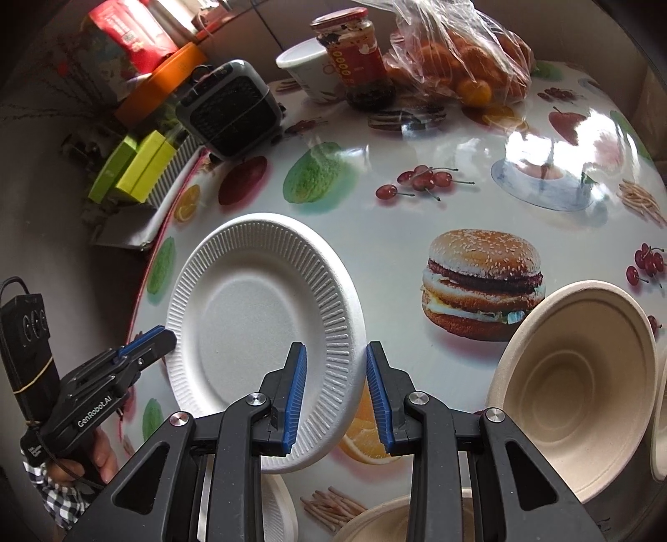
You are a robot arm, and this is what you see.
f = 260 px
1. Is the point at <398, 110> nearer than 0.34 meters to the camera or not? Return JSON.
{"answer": true}
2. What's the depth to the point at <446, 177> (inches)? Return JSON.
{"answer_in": 7.7}
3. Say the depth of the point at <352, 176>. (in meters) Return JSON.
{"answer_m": 0.234}
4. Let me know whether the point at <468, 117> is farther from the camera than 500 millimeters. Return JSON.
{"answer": false}
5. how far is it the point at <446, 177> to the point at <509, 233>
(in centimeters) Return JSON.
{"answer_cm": 7.4}
